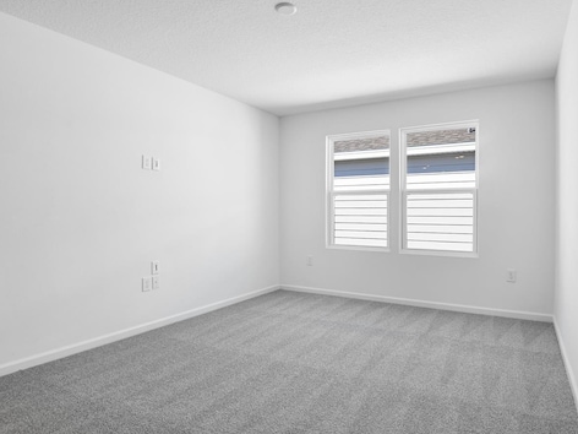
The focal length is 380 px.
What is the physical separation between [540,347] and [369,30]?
279 cm

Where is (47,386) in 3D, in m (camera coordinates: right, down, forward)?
(-1.50, 1.06, 2.54)

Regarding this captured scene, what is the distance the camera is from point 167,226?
3808mm

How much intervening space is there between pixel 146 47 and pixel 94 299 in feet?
6.81

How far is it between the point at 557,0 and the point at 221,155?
11.0 feet

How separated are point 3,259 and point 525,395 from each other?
3.43m

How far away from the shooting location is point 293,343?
3.16 metres

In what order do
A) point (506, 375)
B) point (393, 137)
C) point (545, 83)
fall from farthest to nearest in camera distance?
point (393, 137), point (545, 83), point (506, 375)

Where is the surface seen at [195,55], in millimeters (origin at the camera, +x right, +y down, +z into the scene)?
(-778, -1365, 3298)

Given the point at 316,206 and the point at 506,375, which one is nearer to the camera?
the point at 506,375

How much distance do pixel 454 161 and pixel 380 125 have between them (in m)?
0.98

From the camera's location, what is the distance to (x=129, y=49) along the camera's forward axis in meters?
3.23

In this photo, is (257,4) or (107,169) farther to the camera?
(107,169)

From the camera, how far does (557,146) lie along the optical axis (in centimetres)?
323

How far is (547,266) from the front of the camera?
3.51 meters

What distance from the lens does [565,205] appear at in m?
2.69

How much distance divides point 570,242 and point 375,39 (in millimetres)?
2013

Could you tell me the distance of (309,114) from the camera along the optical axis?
503 centimetres

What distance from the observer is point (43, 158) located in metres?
2.92

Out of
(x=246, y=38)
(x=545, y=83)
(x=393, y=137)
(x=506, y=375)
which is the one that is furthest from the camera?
(x=393, y=137)

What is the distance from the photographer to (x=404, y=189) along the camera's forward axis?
4.37 meters

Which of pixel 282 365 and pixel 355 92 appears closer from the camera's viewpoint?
pixel 282 365

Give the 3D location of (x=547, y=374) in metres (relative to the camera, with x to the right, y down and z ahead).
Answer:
(1.73, 1.05, 2.38)
